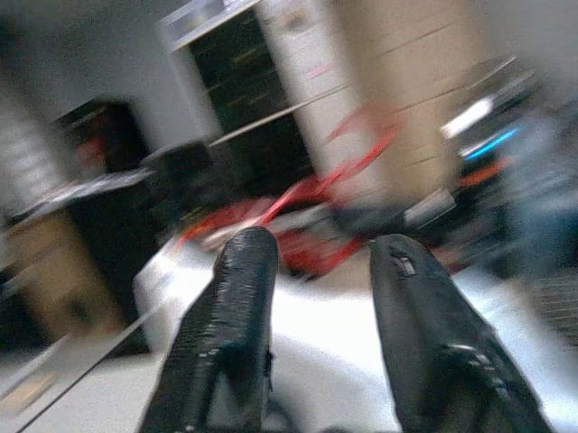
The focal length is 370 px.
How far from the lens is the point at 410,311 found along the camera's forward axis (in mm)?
68

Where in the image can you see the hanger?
(299, 194)

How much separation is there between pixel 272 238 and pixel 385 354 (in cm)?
3.9

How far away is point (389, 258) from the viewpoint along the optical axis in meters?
0.082

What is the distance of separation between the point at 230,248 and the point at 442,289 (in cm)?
4.6

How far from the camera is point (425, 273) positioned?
0.243ft

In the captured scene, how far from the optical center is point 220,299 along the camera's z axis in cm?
6.6

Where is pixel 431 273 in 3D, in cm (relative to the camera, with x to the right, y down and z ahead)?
(3.0, 1.1, 7.4)

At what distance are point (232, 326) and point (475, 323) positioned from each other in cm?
4.3

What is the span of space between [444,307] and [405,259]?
0.016 meters

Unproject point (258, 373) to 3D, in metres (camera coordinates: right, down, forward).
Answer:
(-0.005, 0.026, 0.062)

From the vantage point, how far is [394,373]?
0.079 meters

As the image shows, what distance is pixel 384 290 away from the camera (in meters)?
0.081

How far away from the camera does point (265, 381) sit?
65mm

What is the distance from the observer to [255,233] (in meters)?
0.092
